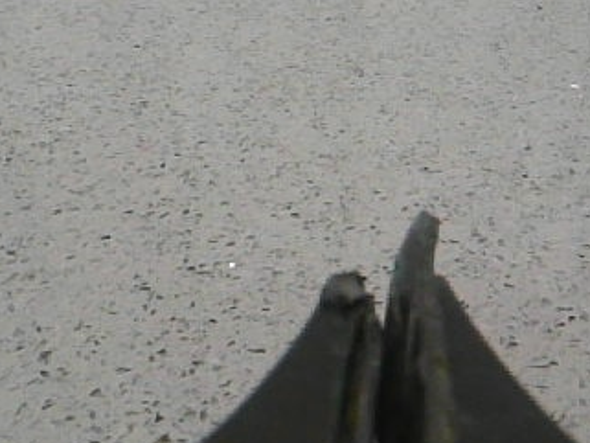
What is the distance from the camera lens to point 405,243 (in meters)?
0.142

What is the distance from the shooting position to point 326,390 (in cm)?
8.8

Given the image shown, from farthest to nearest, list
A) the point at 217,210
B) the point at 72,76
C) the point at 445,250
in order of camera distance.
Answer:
the point at 72,76, the point at 217,210, the point at 445,250

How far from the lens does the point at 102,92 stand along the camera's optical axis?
0.352 meters

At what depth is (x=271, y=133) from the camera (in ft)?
1.061

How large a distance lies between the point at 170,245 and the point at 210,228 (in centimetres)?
1.3

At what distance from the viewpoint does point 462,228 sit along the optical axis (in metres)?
0.269

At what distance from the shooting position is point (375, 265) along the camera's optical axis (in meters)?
0.255

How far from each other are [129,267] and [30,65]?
0.500ft

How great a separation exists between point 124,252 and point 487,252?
10.3 centimetres

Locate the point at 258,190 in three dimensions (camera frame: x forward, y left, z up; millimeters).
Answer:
(290, 12, 10)

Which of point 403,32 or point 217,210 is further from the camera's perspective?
point 403,32

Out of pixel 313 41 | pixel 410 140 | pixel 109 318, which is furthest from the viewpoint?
pixel 313 41

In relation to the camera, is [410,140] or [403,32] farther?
[403,32]

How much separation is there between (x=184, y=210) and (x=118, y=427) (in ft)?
0.288

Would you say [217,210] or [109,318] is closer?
[109,318]

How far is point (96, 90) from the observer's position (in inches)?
13.92

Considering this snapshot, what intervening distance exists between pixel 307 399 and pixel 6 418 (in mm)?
142

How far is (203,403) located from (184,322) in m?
0.029

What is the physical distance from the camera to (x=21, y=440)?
0.205 metres

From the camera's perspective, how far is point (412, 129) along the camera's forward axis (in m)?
0.326

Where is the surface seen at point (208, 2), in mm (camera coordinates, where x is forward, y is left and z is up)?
(439, 42, 107)

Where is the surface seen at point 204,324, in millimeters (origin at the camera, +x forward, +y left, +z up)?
(235, 22, -26)
